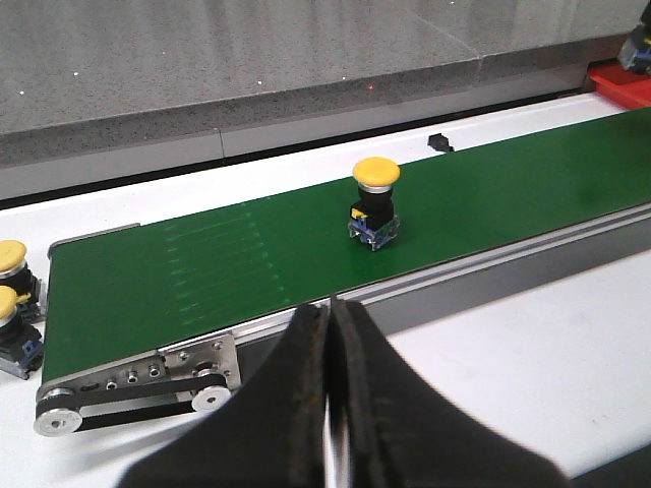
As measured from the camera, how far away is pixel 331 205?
1.586ft

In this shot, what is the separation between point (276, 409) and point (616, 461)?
0.395 m

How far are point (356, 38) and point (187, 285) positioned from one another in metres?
0.524

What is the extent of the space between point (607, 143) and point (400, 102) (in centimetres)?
26.7

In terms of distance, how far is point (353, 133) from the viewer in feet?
2.375

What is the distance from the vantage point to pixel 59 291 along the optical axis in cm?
40.2

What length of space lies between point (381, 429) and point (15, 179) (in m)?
0.659

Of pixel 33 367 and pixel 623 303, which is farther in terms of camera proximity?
pixel 623 303

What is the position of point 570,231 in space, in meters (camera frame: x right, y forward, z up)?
(0.223, 0.462, -0.007)

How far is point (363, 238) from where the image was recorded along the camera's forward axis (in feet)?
1.414

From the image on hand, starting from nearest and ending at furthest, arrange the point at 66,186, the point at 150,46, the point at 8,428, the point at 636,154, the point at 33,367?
the point at 8,428 → the point at 33,367 → the point at 636,154 → the point at 66,186 → the point at 150,46

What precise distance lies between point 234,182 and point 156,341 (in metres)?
0.315

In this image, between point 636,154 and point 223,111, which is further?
point 223,111

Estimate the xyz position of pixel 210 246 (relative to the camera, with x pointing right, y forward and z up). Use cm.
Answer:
(-10.2, 44.1, -2.0)

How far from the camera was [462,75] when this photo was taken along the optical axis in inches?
27.99

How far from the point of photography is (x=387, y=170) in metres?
0.398

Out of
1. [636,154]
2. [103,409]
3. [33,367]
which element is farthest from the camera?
[636,154]

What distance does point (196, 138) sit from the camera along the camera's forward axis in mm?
643

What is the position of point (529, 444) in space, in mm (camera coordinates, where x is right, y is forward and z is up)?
(148, 370, -162)

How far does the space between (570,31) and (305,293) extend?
2.095ft

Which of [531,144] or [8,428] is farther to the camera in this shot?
[531,144]

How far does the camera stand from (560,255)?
475 mm

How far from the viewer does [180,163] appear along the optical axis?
65.9cm
